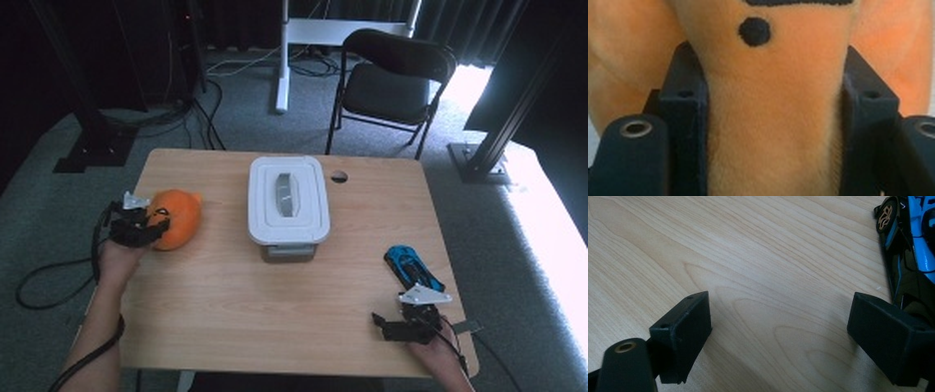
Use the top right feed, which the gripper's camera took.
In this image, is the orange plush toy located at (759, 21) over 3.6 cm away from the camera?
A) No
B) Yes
B)
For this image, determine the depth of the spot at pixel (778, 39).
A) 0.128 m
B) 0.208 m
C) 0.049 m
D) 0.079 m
D)
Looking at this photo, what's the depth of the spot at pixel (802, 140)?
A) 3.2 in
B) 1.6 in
A)
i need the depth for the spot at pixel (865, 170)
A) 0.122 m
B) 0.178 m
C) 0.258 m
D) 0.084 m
D)
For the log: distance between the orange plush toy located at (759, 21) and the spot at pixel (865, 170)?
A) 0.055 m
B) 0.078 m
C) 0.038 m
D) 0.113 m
C)
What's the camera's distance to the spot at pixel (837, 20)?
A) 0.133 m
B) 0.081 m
B)
